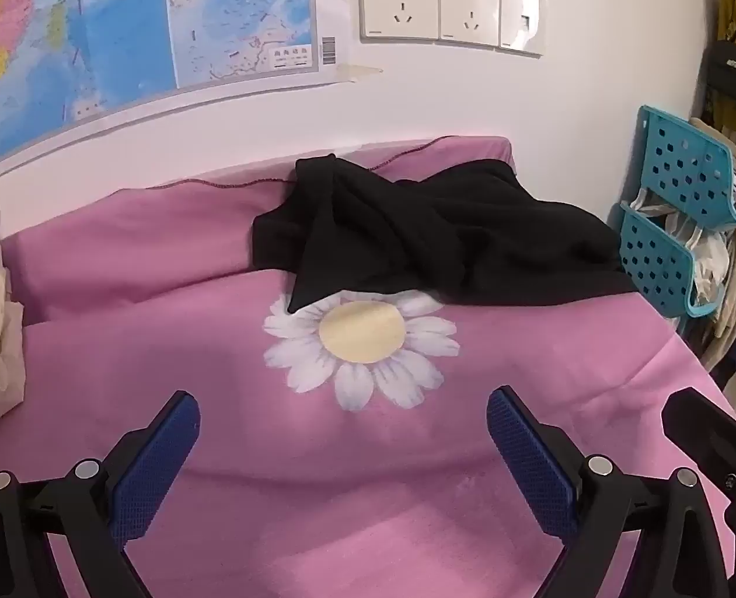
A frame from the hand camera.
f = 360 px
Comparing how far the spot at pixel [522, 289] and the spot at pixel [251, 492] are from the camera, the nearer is the spot at pixel [251, 492].
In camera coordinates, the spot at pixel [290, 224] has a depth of 31.1 cm.
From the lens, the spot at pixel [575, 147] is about 46.9 cm away.
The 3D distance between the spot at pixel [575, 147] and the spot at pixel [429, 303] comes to 41.6 cm.
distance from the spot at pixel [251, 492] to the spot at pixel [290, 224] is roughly 22.4 cm
